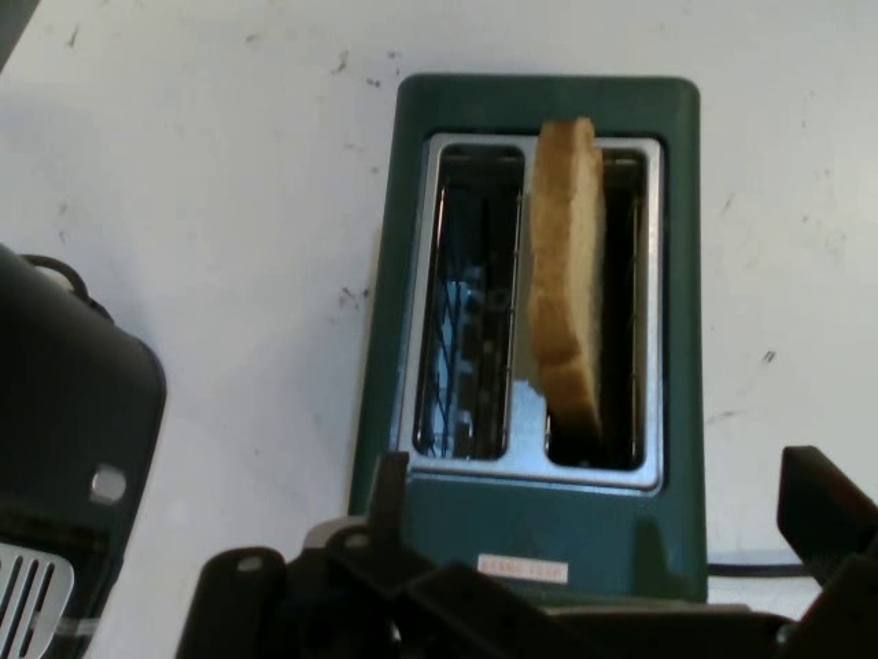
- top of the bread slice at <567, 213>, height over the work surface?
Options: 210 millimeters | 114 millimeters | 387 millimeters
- 210 millimeters
